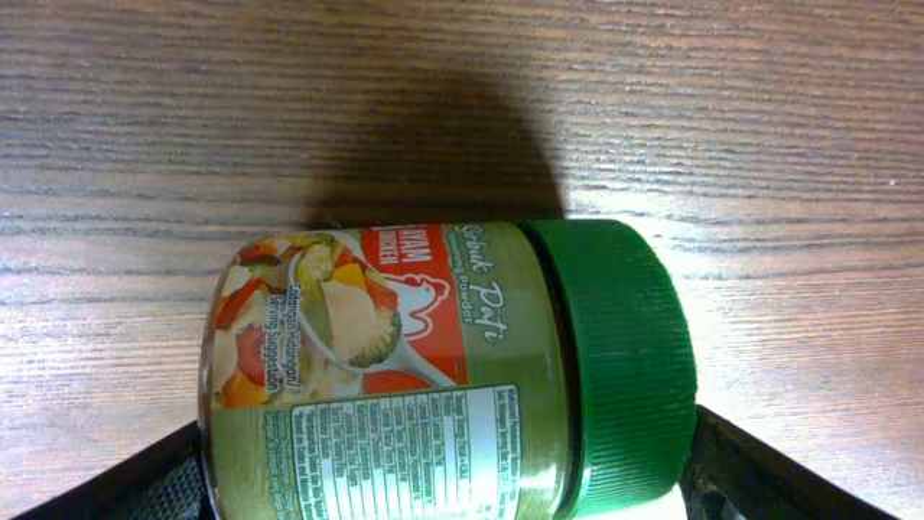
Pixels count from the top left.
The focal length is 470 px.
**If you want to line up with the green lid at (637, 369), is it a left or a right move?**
right

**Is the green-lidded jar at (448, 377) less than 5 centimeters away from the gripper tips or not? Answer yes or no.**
yes

